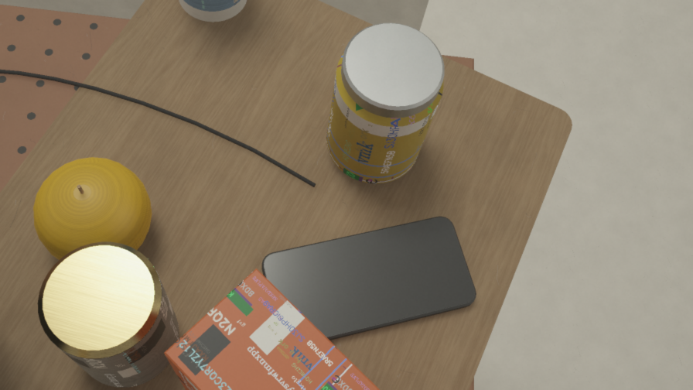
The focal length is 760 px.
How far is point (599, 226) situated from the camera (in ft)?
4.96

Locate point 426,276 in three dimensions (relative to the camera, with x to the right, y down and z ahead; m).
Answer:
(0.063, 0.064, 0.595)

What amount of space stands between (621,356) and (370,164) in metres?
1.01

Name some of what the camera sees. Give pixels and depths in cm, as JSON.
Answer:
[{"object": "phone", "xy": [375, 277], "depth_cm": 59.1}, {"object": "jar", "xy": [384, 101], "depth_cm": 52.2}, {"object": "can", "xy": [109, 313], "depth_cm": 45.8}]

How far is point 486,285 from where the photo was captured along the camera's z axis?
0.61 m

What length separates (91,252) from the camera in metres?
0.47

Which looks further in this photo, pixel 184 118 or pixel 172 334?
pixel 184 118

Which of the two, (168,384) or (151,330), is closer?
(151,330)

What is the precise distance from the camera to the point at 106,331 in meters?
0.45

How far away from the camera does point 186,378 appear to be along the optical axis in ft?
1.20

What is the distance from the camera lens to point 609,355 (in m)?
1.41

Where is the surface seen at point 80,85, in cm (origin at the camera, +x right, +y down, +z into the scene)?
(-22.5, -9.2, 64.0)

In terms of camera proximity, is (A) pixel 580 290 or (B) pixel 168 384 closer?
(B) pixel 168 384

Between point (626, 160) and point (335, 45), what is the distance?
3.536ft

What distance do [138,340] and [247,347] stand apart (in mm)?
117

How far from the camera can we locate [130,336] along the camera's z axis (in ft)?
1.49

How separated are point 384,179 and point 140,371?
0.24 metres

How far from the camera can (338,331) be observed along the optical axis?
0.57 meters
